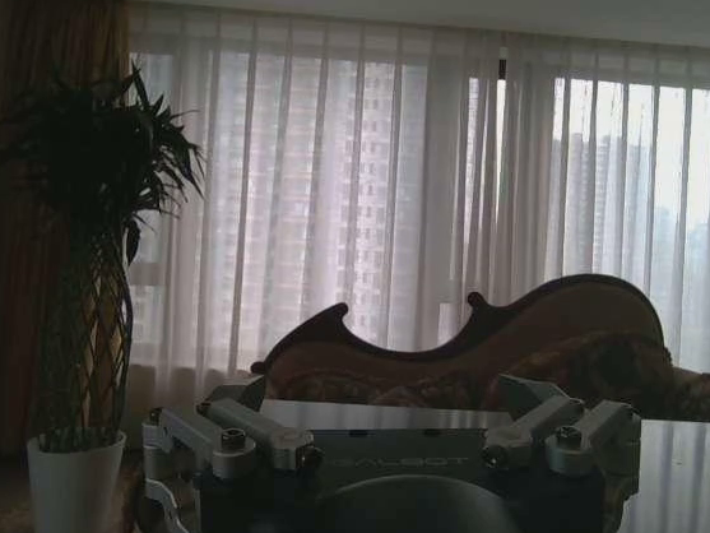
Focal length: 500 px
If I drew a straight line from the surface at (274, 235) to the surface at (681, 453), how long would it be?
about 2.19 meters

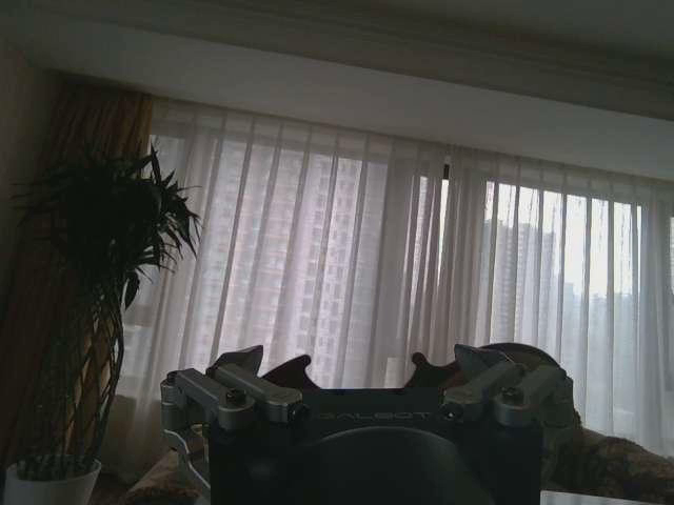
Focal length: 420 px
If I drew a straight line from the surface at (405, 68) to the surface at (491, 148), how long would it be?
about 1.01 meters

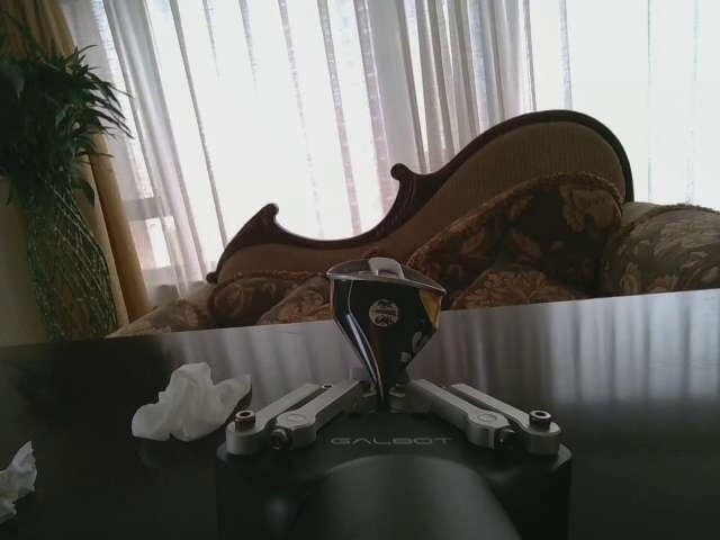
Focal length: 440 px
If I drew a straight line from the surface at (207, 501) to the surface at (471, 42), how long would it be?
about 2.29 meters

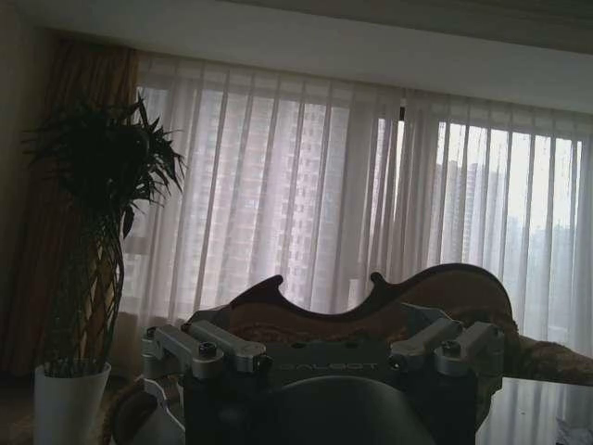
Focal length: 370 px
If I drew a straight line from the surface at (547, 375) to the surface at (153, 82), how long would it be?
about 2.93 meters

